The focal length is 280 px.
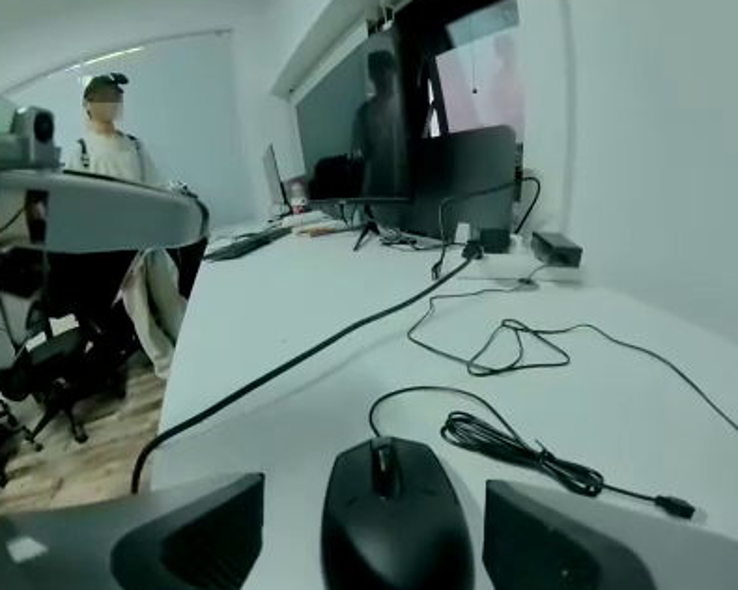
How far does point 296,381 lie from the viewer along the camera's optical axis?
0.748 ft

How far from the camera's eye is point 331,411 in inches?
7.54

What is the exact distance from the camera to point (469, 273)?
1.438ft

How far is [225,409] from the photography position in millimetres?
198

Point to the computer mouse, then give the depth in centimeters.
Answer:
(398, 546), 7.2 centimeters

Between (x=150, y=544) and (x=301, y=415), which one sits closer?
(x=150, y=544)

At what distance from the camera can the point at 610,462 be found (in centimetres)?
12.2

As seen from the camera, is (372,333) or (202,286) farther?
(202,286)

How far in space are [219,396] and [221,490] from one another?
0.615 ft

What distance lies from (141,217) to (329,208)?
1.205m

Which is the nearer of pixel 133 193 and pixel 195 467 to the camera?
pixel 133 193

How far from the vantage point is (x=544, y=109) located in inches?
17.60

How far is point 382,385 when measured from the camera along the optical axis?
216mm

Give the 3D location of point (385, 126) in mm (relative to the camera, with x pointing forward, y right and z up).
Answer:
(544, 33, 345)

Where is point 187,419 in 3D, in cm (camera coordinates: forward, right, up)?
(19.1, -14.9, -9.6)

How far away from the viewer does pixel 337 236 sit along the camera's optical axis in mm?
894

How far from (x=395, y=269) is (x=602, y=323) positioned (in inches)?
13.21

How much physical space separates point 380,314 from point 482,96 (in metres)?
0.952
